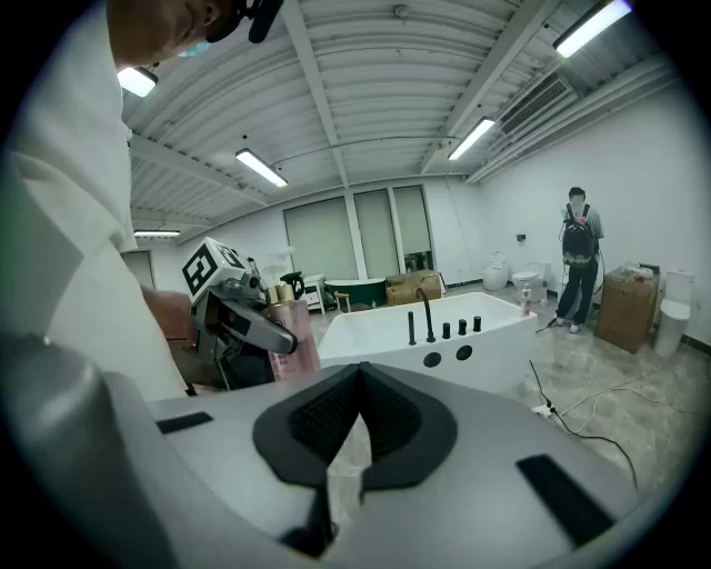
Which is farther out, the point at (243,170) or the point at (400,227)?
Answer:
The point at (400,227)
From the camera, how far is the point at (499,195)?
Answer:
2.75 metres
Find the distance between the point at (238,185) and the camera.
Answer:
2.19 metres
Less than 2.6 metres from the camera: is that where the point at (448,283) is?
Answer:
No
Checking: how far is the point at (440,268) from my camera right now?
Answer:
3.72 metres
